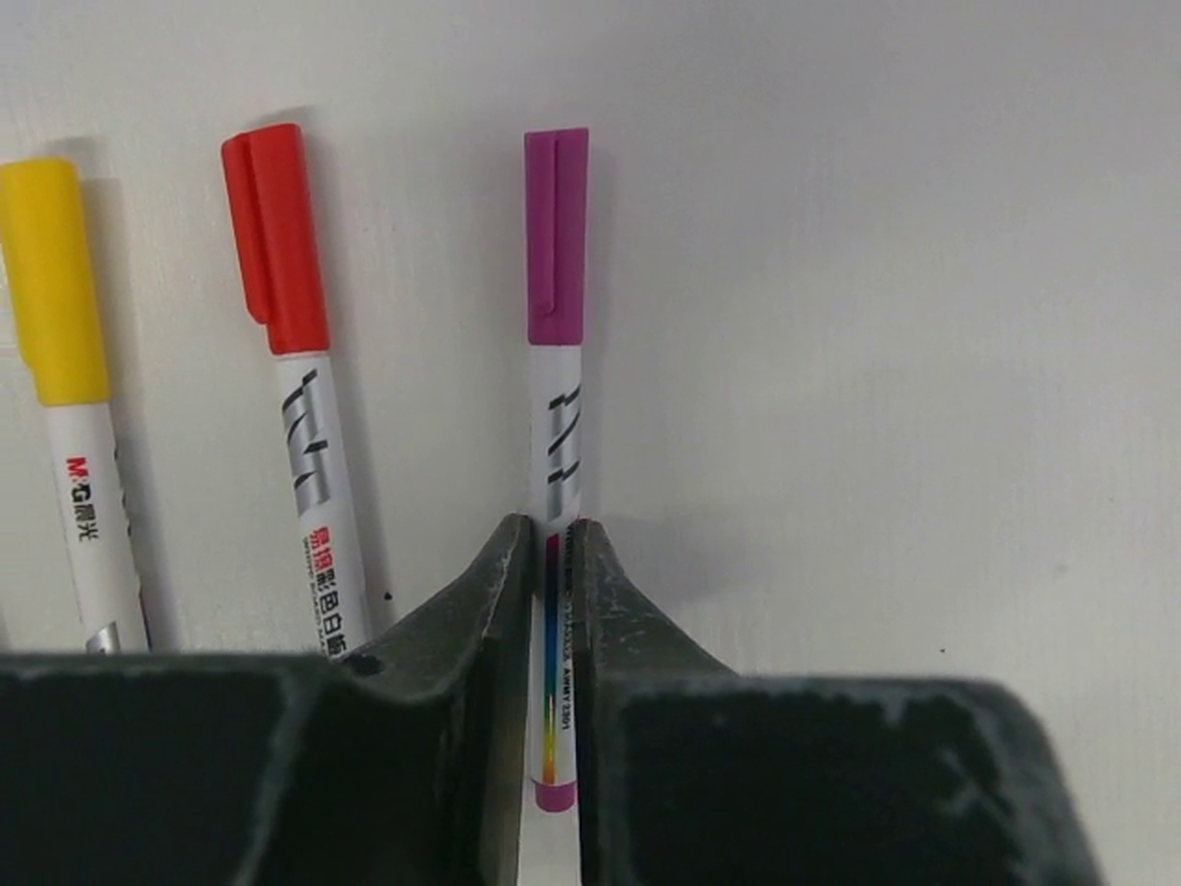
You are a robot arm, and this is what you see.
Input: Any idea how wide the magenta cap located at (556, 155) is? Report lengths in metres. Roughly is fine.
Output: 0.01 metres
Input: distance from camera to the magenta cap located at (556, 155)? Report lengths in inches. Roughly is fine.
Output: 5 inches
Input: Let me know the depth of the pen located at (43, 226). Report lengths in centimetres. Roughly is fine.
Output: 12 centimetres
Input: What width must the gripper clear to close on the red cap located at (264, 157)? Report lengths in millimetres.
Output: 13 millimetres
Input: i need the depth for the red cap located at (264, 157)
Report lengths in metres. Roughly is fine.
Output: 0.13 metres
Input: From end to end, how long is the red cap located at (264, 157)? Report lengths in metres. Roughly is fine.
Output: 0.04 metres
